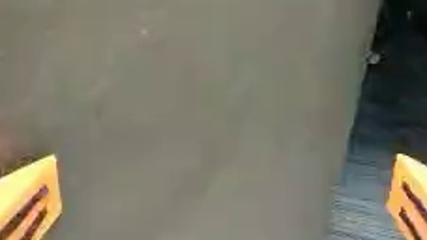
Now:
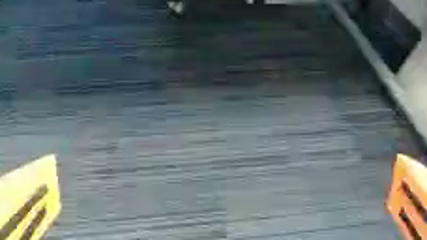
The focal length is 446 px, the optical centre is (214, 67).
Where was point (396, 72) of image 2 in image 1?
out of view
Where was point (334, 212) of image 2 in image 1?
out of view
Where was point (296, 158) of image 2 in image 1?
out of view
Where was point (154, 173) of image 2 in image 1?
out of view
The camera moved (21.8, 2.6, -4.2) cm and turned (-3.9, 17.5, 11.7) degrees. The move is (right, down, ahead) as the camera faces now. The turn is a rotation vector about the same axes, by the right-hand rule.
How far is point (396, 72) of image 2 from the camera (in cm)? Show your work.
In image 1: out of view, so can't triangulate
Depth ≈ 168.9 cm
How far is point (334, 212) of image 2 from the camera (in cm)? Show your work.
In image 1: out of view, so can't triangulate
Depth ≈ 120.8 cm
